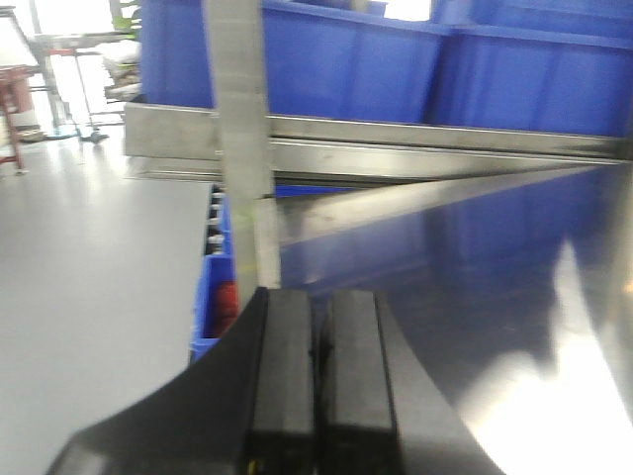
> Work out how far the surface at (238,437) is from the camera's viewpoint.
6.5 centimeters
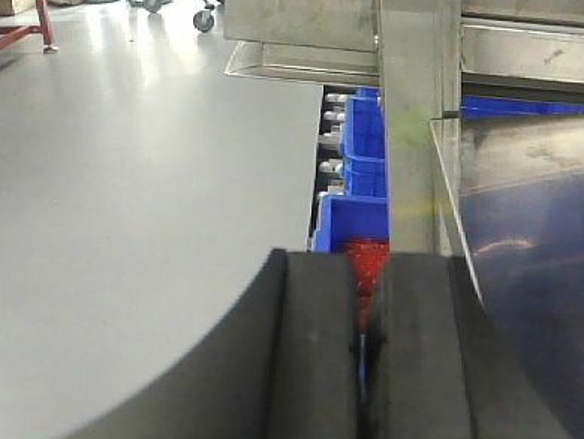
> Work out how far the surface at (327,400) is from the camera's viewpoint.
8.5 centimeters
